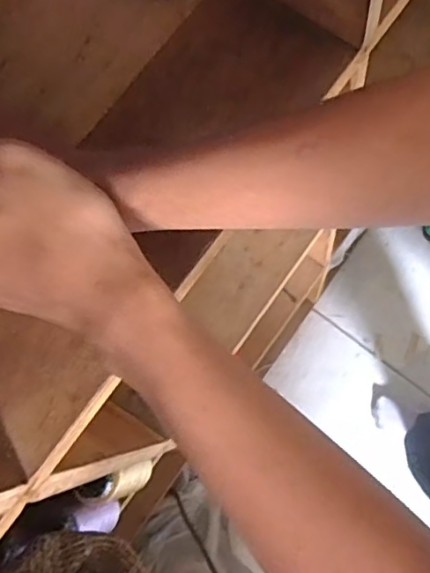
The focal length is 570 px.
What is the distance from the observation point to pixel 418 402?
3.986 ft

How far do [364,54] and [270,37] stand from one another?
64mm

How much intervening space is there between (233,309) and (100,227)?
0.406 meters

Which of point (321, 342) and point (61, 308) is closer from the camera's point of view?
point (61, 308)

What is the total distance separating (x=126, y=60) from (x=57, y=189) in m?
0.171

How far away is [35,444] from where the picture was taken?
0.336 metres

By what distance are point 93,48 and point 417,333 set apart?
3.452ft

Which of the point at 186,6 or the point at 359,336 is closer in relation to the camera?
the point at 186,6

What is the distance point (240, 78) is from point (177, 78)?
0.130 feet

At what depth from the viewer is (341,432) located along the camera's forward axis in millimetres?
1255

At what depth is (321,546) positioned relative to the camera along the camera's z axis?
216 millimetres

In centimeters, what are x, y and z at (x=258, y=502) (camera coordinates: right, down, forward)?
(1.8, 8.2, 22.0)

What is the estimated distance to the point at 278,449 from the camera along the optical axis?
0.758ft

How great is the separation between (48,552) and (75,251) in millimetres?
267

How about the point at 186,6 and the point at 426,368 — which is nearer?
the point at 186,6

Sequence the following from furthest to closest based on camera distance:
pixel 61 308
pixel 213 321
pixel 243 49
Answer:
pixel 213 321, pixel 243 49, pixel 61 308

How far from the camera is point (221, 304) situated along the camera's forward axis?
644mm

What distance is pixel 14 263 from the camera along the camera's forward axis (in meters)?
0.252

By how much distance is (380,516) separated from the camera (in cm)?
23.0

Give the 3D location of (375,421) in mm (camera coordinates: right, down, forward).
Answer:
(362, 302, 1237)

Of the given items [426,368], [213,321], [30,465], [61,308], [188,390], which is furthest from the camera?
[426,368]

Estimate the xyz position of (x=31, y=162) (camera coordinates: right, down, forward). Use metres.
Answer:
(-0.071, -0.050, 0.246)

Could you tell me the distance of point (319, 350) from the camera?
49.66 inches
